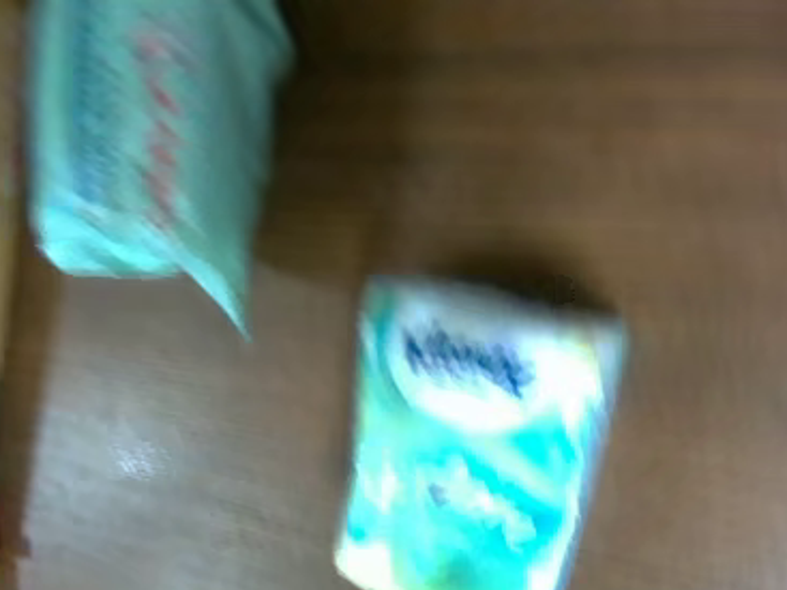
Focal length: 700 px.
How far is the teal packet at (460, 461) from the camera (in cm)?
15.5
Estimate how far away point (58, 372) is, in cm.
24.8
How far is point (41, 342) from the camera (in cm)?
24.9
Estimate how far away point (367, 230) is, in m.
0.180
